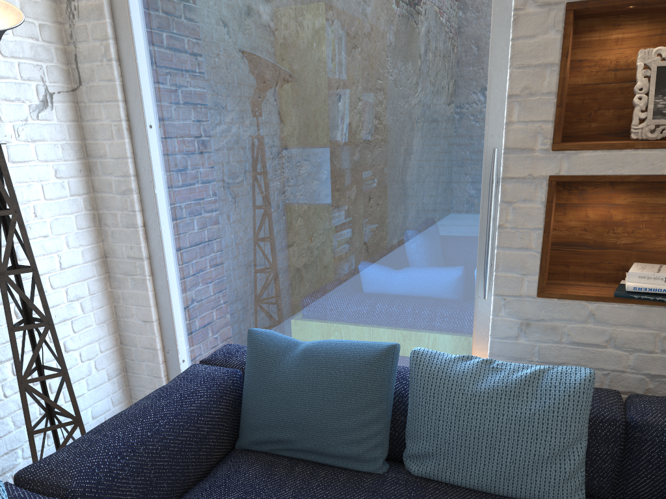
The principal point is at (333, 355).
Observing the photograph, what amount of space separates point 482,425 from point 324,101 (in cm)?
134

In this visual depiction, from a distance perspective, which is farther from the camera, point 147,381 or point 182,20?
point 147,381

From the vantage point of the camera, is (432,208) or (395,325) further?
(395,325)

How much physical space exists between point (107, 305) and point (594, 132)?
7.14ft

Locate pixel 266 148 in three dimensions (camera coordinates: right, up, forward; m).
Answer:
(-0.27, 0.83, 2.28)

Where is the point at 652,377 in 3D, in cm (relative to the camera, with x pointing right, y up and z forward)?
(99, -7, 176)

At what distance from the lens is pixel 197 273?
103 inches

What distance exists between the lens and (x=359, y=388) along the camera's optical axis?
1723mm

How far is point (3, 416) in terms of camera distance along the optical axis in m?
2.28

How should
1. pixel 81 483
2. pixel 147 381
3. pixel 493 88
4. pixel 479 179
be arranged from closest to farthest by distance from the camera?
pixel 81 483, pixel 493 88, pixel 479 179, pixel 147 381

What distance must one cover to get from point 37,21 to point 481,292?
202 centimetres

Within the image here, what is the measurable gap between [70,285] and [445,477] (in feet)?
6.05

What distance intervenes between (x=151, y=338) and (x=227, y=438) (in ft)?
3.39

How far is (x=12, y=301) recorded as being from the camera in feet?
7.40

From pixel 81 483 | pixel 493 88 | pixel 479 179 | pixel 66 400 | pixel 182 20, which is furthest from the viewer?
pixel 66 400

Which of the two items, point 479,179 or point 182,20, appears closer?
point 479,179

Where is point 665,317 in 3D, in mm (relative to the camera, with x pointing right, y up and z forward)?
(986, 112, 1683)

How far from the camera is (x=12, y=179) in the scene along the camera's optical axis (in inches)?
86.7

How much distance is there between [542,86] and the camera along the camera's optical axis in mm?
1598

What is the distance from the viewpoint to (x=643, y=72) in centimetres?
157

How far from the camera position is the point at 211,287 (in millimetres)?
2618

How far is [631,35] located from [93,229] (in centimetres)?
221

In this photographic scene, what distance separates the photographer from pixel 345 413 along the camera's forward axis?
173cm
